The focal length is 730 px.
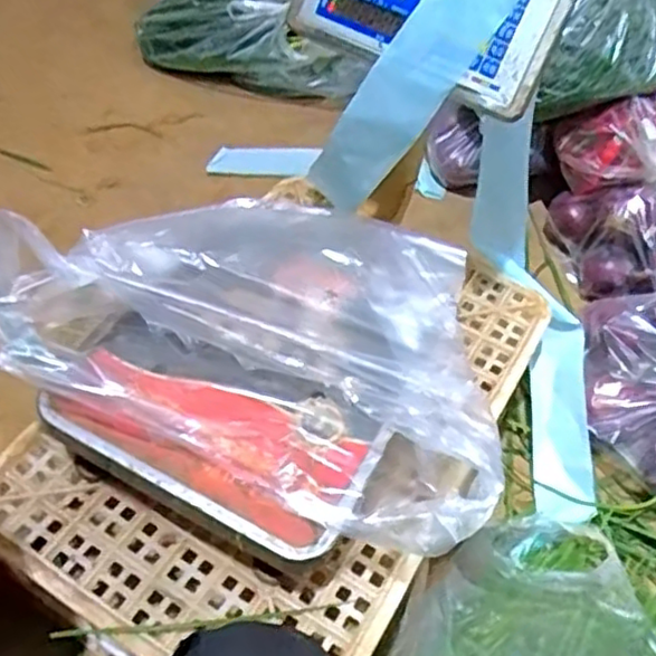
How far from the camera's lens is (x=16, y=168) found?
118.3 centimetres

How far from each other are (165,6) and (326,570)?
1.120 m

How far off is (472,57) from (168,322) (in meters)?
0.352

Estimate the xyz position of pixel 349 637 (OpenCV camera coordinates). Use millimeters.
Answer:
(19, 273, 653)

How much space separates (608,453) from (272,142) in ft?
2.493

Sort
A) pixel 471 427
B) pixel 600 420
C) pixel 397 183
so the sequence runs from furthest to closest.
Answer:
pixel 600 420
pixel 397 183
pixel 471 427

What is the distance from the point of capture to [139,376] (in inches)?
26.27

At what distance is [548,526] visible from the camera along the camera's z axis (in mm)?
808

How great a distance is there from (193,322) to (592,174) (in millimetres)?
704

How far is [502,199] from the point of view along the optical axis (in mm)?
838

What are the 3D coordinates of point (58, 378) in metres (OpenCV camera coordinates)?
(-0.223, 0.041, 0.612)

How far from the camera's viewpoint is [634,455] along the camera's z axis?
897 millimetres

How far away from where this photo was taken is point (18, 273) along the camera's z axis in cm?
60.4

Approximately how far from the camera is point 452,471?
72.5 cm

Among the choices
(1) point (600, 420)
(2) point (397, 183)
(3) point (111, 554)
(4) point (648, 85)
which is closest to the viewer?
(3) point (111, 554)

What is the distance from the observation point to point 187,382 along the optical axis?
0.669 m

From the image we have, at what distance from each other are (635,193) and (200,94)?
30.12 inches

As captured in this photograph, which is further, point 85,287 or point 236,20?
point 236,20

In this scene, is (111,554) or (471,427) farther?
(111,554)

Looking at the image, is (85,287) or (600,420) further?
(600,420)

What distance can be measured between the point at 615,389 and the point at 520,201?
269 millimetres

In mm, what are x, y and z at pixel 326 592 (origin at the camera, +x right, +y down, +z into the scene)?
(-1, 241, 673)

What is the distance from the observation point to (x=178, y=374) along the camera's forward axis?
678 millimetres
